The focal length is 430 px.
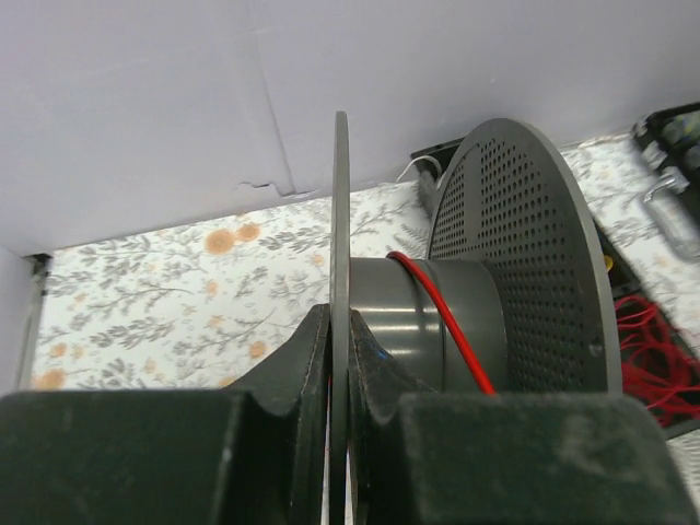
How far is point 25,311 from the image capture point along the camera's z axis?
56.9 centimetres

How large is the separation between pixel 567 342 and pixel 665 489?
9.6 centimetres

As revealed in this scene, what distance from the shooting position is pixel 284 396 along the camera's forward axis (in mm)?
74

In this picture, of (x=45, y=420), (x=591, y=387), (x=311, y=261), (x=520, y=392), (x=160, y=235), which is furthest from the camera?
(x=160, y=235)

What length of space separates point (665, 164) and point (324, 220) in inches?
17.08

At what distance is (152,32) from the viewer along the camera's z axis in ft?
1.211

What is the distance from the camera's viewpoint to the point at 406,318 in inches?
6.24

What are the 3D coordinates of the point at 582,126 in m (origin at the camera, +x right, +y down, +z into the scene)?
(0.324, -0.189, 0.572)

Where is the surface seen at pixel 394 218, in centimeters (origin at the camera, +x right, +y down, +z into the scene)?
(6.9, -6.3, 56.4)

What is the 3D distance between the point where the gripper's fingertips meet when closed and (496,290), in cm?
6.2

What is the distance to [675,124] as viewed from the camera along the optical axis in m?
0.539

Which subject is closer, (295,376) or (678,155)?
(295,376)

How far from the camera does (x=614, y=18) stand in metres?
0.436

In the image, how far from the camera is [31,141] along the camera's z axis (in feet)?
1.445

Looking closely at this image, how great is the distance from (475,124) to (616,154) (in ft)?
0.693

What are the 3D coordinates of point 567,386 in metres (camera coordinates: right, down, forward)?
(0.062, 0.033, 0.117)

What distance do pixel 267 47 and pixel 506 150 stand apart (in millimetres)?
321

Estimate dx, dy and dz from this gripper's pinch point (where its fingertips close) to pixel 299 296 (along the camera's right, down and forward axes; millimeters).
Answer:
(-50, 19, 375)

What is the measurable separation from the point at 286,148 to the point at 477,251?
38.5 centimetres

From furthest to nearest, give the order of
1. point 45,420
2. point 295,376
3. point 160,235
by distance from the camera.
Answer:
point 160,235 > point 295,376 > point 45,420

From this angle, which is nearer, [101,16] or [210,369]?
[101,16]

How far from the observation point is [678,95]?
555 millimetres

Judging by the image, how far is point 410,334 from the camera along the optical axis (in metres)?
0.156

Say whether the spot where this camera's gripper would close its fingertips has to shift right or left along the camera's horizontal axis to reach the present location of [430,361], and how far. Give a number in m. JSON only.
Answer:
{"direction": "right", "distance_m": 0.034}

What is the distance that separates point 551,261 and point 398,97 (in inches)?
15.76

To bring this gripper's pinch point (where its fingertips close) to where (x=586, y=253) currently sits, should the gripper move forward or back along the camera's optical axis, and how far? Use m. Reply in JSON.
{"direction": "back", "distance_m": 0.040}
